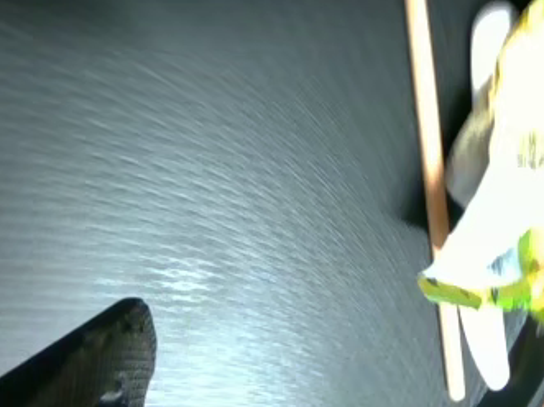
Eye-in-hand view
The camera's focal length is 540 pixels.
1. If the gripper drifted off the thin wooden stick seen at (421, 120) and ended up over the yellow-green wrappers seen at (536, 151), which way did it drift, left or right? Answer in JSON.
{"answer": "right"}
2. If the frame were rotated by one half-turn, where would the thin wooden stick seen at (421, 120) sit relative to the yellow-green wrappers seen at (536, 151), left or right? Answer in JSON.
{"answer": "right"}
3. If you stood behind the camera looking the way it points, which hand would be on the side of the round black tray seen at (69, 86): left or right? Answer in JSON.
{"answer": "left"}
